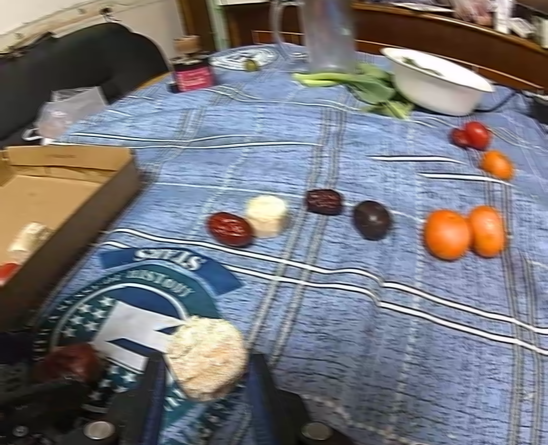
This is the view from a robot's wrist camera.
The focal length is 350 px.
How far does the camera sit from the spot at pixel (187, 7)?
about 130.1 cm
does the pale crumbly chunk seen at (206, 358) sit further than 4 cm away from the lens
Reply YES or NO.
YES
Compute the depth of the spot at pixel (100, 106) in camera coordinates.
about 79.9 cm
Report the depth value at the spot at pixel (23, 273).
about 17.2 cm
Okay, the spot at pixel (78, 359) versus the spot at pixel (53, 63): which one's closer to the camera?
the spot at pixel (78, 359)
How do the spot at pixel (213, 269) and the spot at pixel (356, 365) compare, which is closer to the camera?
the spot at pixel (356, 365)
